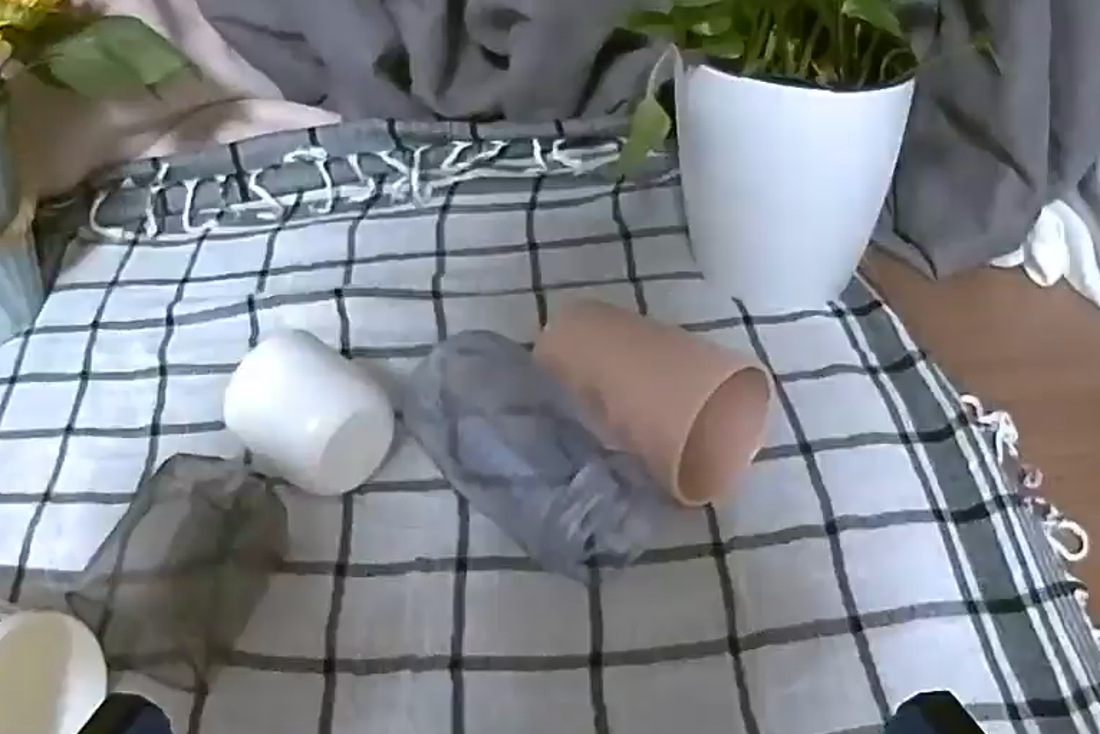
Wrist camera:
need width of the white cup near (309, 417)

0.084 metres

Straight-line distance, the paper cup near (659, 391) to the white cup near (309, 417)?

0.160 metres

